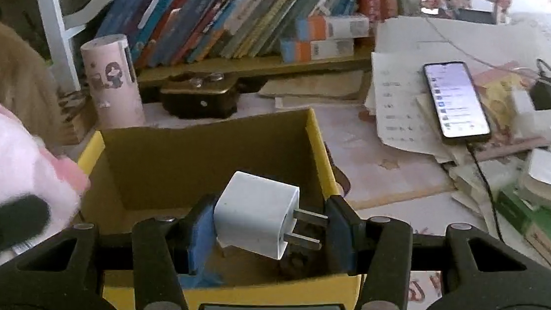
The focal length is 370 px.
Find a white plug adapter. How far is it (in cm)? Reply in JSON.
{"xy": [257, 215], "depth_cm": 12.4}
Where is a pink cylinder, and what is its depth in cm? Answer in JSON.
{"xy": [111, 83], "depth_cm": 55.9}
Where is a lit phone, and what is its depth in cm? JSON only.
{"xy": [455, 98], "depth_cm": 48.9}
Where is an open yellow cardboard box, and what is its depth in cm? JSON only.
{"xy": [316, 133], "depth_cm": 33.7}
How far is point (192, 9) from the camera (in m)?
0.729
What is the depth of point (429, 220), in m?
0.368
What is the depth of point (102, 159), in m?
0.374
